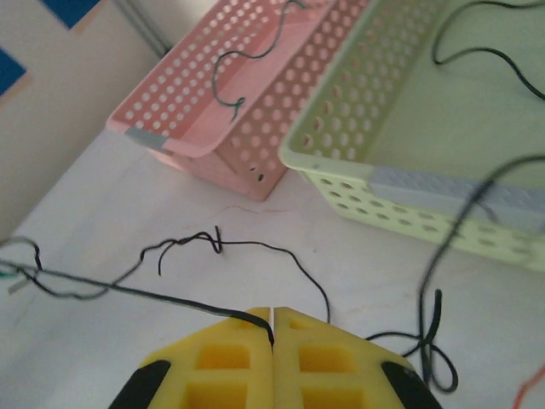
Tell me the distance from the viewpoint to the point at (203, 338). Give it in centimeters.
7.3 cm

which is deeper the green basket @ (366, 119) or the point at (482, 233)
the green basket @ (366, 119)

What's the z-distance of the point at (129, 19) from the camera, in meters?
0.687 m

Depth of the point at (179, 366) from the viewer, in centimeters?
6.2 cm

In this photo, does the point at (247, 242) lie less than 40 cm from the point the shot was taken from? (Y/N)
Y

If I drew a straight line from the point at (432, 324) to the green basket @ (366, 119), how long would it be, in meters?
0.155 m

